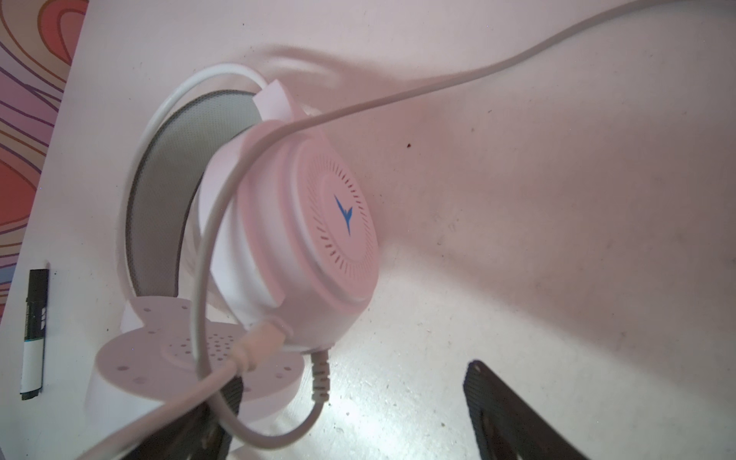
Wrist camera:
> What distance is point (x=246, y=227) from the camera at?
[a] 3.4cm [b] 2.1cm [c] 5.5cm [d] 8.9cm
[d]
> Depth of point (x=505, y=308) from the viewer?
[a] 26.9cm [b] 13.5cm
[b]
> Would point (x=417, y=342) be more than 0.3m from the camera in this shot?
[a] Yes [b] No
[b]
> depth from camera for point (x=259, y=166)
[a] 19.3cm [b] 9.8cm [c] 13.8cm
[b]
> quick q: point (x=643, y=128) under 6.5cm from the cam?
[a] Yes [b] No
[b]
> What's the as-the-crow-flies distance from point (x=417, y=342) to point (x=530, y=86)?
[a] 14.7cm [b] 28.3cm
[a]
